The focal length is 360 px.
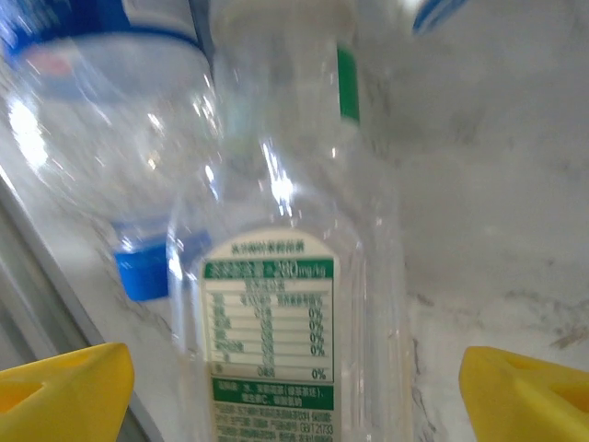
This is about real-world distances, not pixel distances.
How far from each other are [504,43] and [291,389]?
12.1 cm

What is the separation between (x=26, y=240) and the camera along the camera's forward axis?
0.164m

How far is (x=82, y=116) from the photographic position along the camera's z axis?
0.092 m

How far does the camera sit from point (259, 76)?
0.094m

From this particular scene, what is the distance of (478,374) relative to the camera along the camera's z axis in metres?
0.086

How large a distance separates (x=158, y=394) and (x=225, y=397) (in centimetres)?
8.8

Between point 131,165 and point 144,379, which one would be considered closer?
point 131,165

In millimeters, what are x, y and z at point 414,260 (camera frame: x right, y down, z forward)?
(41, 12, 124)

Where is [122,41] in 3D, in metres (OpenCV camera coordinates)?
(-0.043, -0.046, 0.091)

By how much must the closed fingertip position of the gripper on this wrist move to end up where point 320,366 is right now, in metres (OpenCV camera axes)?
(0.005, -0.007, -0.019)

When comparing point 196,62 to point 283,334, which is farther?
point 196,62

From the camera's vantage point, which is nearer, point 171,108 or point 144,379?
point 171,108

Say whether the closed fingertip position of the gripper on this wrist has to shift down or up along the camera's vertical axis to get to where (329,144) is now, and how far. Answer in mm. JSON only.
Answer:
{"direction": "up", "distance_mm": 56}

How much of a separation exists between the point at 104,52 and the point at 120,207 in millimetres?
40

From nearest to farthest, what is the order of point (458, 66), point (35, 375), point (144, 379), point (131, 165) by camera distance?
point (35, 375) < point (131, 165) < point (458, 66) < point (144, 379)

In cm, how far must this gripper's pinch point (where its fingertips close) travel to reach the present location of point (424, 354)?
5.5

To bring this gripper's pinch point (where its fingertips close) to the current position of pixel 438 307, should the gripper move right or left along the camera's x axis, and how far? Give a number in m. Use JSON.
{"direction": "right", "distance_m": 0.048}

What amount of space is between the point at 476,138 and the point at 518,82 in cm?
2.1

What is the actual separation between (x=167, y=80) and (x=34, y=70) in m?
0.032

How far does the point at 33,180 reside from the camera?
0.160 meters

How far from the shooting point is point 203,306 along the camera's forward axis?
0.262 ft

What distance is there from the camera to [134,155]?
0.097m

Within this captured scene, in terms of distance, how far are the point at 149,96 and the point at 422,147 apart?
86mm

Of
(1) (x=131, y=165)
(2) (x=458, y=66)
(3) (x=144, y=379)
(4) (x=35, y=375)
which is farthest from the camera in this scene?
(3) (x=144, y=379)

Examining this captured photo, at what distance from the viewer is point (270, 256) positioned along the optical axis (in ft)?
0.247

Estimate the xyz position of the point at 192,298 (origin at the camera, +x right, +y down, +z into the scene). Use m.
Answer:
(-0.023, 0.017, 0.082)

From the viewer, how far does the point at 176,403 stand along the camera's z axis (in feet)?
0.485
